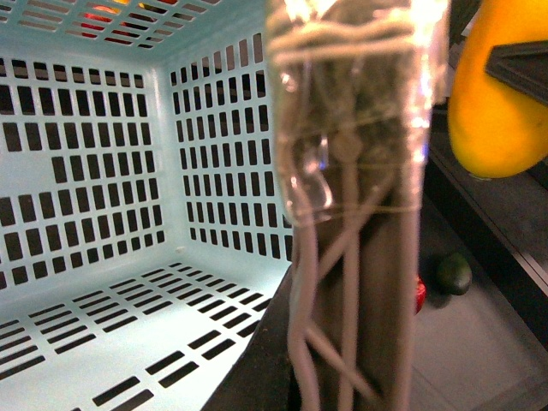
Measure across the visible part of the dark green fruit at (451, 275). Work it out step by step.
Real span ≈ 7.5 cm
Opposite edges: (437, 283), (470, 267)
Span in the image = sqrt((470 - 437)^2 + (283 - 267)^2) = 37 px
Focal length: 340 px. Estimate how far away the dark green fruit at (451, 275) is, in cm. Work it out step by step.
Distance from the camera = focal length * real span / span in the image = 340 * 7.5 / 37 = 68.9 cm
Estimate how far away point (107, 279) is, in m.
0.303
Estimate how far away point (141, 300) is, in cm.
29.5
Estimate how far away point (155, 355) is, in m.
0.218
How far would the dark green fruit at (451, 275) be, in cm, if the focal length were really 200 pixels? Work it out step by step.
Distance from the camera = focal length * real span / span in the image = 200 * 7.5 / 37 = 40.5 cm
